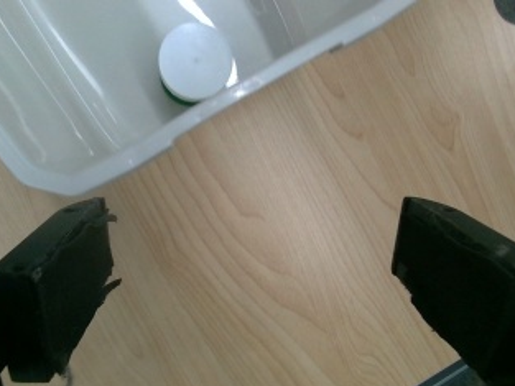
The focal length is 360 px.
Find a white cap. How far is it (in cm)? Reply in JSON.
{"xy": [196, 59], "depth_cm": 19.1}
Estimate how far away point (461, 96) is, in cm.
27.1
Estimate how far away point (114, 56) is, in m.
0.238
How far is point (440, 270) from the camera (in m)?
0.078
